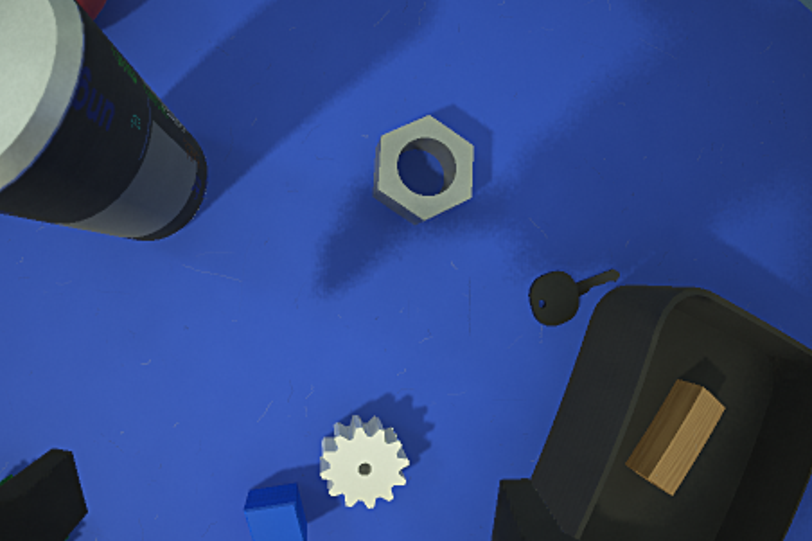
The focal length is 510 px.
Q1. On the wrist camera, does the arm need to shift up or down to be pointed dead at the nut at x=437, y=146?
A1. up

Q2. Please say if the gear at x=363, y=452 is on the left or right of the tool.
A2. right

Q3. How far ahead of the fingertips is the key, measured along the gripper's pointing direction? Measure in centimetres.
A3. 12.7

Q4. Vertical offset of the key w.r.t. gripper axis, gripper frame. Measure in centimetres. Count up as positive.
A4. 2.5

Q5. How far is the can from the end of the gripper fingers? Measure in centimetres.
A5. 9.7

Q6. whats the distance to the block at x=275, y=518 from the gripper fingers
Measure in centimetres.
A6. 9.8

